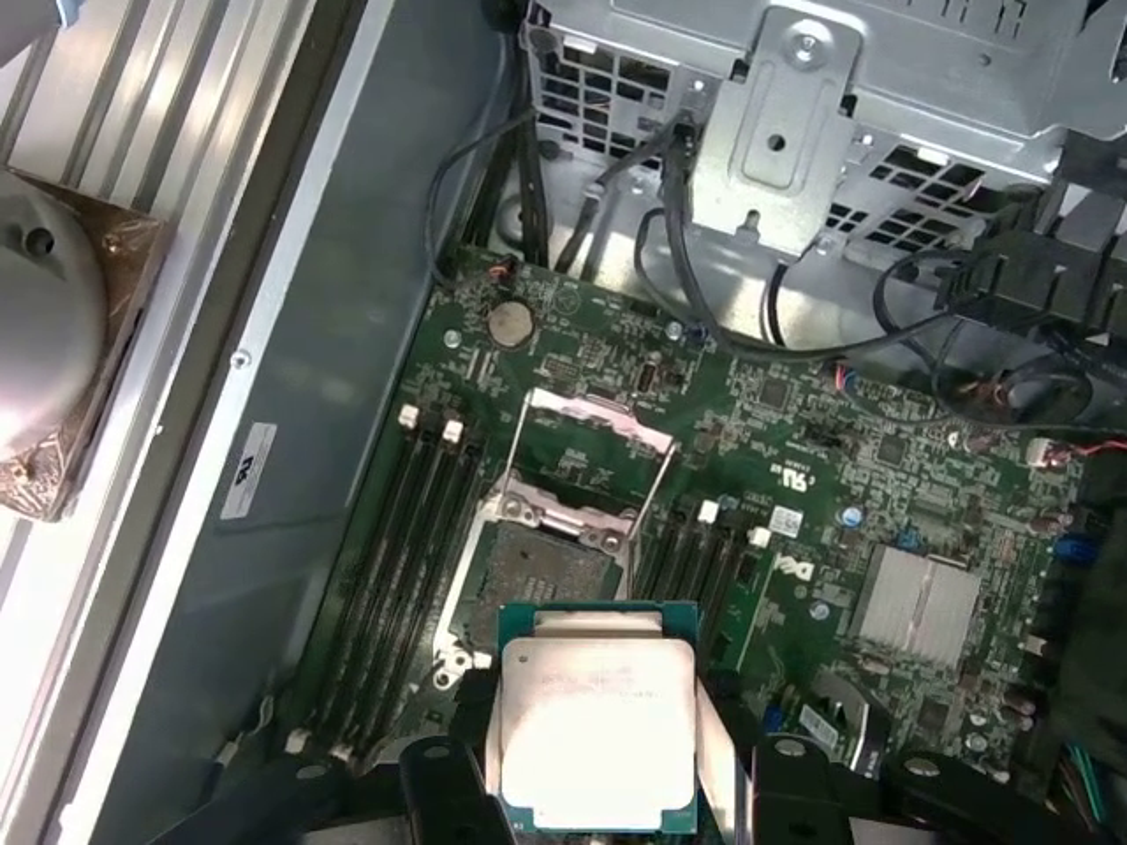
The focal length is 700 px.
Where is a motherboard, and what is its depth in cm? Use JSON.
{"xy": [576, 449], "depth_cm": 31.5}
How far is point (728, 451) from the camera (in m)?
0.31
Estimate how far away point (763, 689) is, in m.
0.31
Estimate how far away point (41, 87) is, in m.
0.36
